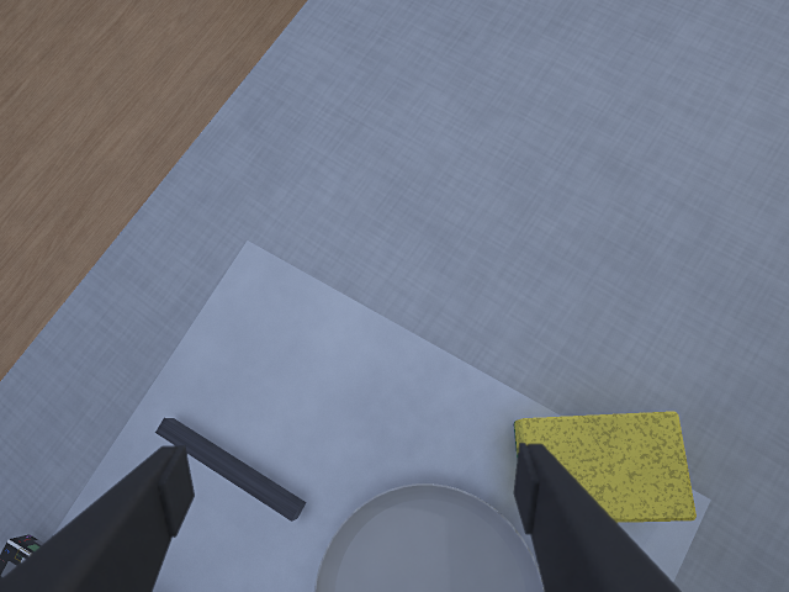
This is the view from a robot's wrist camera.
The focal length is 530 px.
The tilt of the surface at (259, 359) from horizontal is 0°.
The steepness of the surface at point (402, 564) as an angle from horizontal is 0°.
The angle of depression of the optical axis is 73°.
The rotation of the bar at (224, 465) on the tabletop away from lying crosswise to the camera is 29°.
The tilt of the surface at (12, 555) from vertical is 90°.
